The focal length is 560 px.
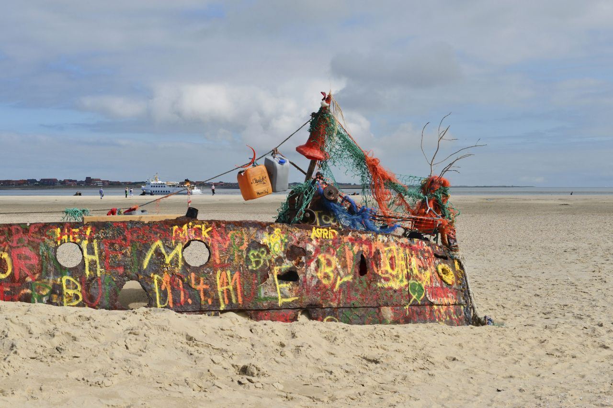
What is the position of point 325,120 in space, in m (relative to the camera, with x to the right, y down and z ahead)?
(0.24, -1.07, 7.17)

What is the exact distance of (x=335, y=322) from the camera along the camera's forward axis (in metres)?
6.13

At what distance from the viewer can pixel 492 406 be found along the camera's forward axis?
450cm

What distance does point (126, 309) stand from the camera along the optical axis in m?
5.68

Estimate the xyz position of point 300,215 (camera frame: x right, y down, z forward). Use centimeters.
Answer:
(-7, 14, 691)

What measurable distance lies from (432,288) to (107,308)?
3.76m

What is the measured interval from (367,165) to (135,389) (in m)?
4.46

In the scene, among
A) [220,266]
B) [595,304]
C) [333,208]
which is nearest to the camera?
[220,266]

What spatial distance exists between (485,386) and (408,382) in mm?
720

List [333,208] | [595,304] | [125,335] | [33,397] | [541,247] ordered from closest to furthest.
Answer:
1. [33,397]
2. [125,335]
3. [333,208]
4. [595,304]
5. [541,247]

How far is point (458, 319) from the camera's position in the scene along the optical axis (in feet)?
23.4

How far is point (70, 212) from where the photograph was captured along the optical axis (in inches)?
286

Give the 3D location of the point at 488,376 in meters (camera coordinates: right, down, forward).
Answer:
(1.72, 1.63, 5.30)

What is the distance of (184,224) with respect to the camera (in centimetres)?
566

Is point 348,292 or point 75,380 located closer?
point 75,380

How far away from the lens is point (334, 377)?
4.80 meters

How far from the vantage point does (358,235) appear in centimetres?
638

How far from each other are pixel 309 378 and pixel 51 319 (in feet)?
7.62

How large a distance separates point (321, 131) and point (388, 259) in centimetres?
188

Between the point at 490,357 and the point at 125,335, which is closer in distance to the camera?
the point at 125,335

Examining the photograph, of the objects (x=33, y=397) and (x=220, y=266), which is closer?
(x=33, y=397)

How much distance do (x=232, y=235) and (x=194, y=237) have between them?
38 centimetres

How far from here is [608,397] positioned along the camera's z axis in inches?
191
